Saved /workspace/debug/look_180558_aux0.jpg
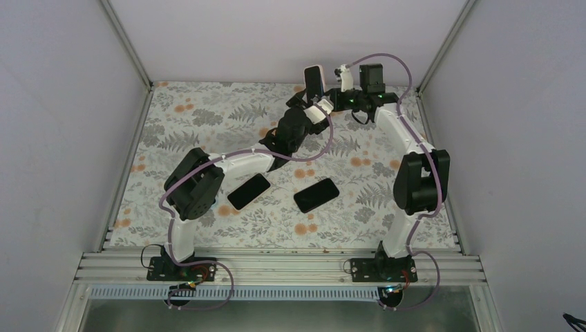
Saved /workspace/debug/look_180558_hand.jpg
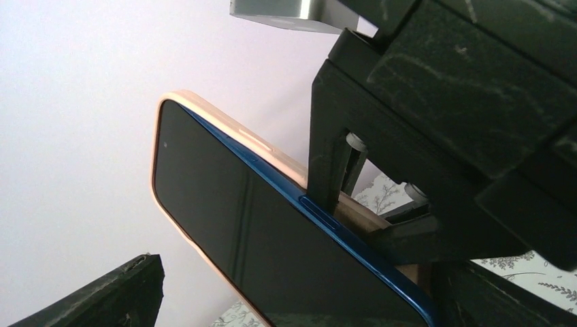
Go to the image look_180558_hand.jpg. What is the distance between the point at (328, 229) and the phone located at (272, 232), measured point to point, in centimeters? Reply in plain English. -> From the point at (328, 229) to the phone located at (272, 232) it is 2.7 centimeters.
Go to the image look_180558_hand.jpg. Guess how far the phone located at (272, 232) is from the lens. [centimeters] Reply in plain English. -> Relative to the camera, the phone located at (272, 232) sits at a depth of 11.8 centimeters.
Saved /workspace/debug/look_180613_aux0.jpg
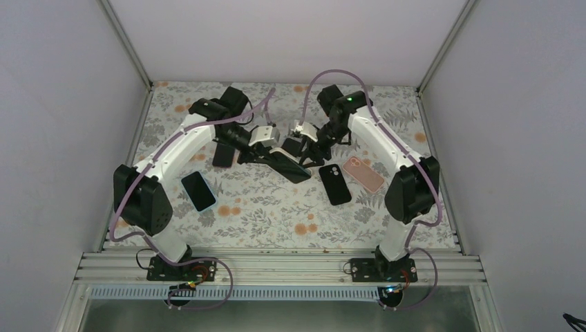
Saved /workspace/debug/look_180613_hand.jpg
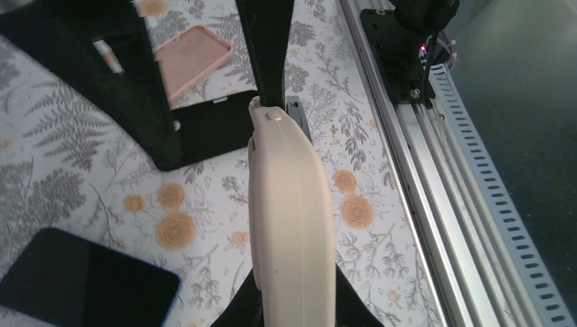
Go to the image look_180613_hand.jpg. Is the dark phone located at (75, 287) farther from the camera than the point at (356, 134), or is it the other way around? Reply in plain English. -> Of the dark phone located at (75, 287) and the point at (356, 134), the more remote from the camera is the point at (356, 134).
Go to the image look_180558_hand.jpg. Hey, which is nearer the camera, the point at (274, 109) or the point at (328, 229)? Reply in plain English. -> Weighing the point at (274, 109) against the point at (328, 229) for camera distance, the nearer is the point at (328, 229).
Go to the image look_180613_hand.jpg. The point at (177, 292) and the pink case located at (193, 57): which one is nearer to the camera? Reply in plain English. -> Of the pink case located at (193, 57) and the point at (177, 292), the one nearer the lens is the point at (177, 292).
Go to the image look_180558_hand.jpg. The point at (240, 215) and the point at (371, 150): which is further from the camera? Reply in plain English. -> Of the point at (240, 215) and the point at (371, 150), the more remote from the camera is the point at (240, 215).
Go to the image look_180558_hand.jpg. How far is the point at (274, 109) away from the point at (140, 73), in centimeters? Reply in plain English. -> Measured in 3D, the distance from the point at (274, 109) to the point at (140, 73) is 16.8 centimeters.
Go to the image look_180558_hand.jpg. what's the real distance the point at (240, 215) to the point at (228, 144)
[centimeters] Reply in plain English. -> Going straight from the point at (240, 215) to the point at (228, 144) covers 3.1 centimeters.
